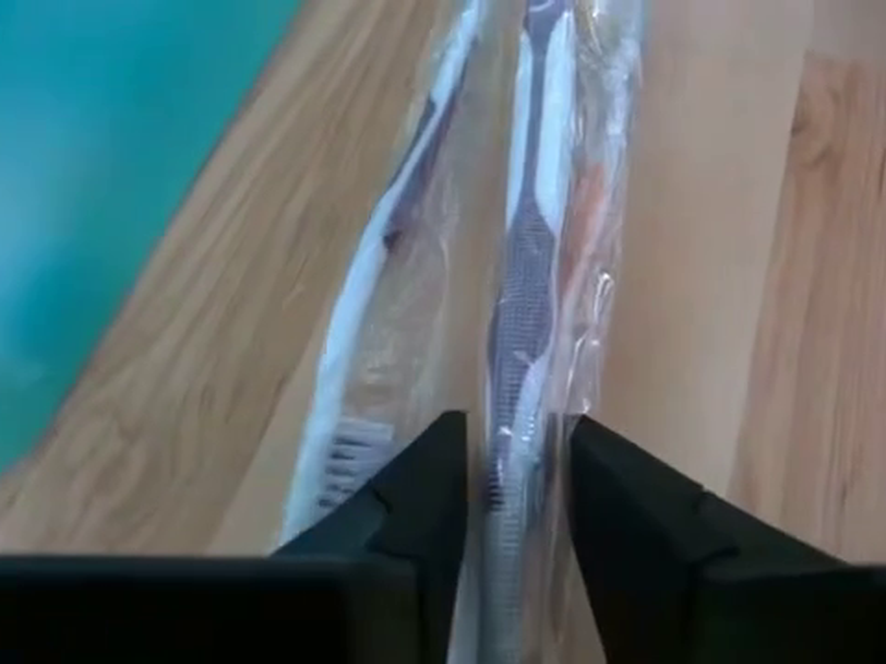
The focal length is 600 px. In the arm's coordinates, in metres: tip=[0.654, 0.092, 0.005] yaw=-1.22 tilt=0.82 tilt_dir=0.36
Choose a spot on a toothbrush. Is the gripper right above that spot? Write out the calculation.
Toothbrush: pixel (523, 338)
Spot straight below the gripper: (517, 436)
Offset right in the picture ≈ 0.001 m
Offset up in the picture ≈ 0.019 m
Picture right, in the arm's axes = (cos(yaw), sin(yaw)) = (cos(-1.22), sin(-1.22)) = (0.344, -0.939)
Picture up, in the arm's axes = (-sin(yaw), cos(yaw)) = (0.939, 0.344)
Move = offset right × picture right + offset up × picture up = 0.001 × (0.344, -0.939) + 0.019 × (0.939, 0.344) = (0.018, 0.006) m
Target = tip + move = (0.654, 0.092) + (0.018, 0.006) = (0.672, 0.098) m
Distance to move = √(0.018² + 0.006²) = 0.019 m
Lined up (within 0.02 m)? 0.019 < 0.02, so yes
